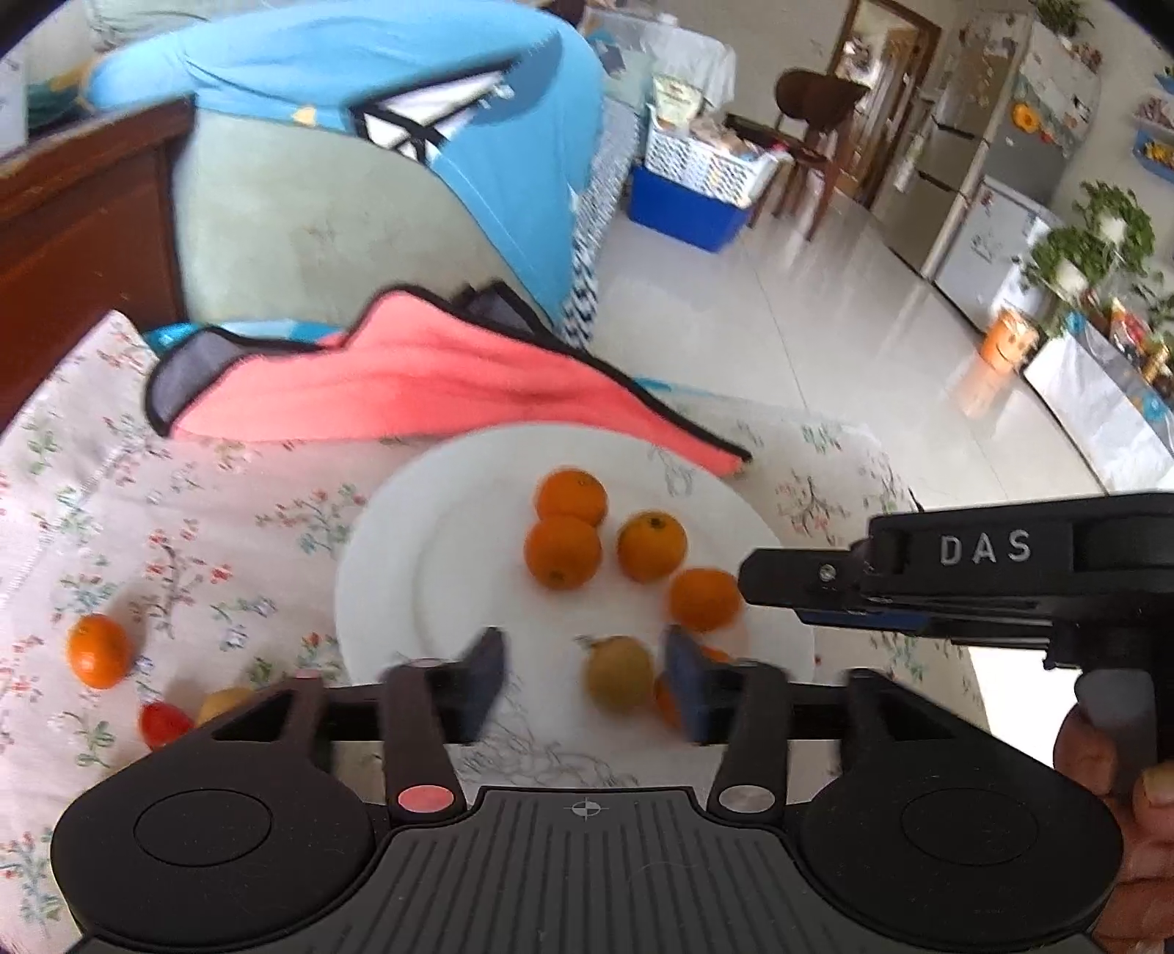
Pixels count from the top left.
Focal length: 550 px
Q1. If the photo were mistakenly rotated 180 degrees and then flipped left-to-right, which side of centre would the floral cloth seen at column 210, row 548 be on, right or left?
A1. Left.

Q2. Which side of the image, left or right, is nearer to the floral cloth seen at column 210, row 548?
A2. Left.

